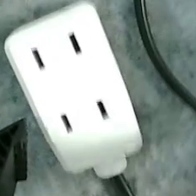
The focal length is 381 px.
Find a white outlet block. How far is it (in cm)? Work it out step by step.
Location: (75, 84)
Opposite edges: (44, 16), (111, 175)
Span in the image = √((111 − 44)² + (175 − 16)²) = 173 px
Actual span ≈ 5.8 cm
Depth = focal length × actual span / span in the image = 381 × 5.8 / 173 = 12.8 cm
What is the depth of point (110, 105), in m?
0.118
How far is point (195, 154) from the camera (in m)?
0.136
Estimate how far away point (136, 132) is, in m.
0.121
